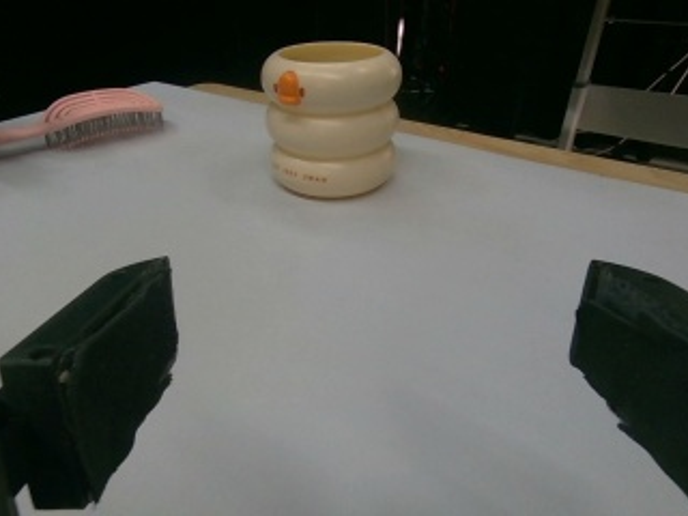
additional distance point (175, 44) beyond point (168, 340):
126.6 cm.
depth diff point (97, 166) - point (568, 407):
21.4 cm.
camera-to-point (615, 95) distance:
150.8 cm.
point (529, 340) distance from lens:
23.2 cm.
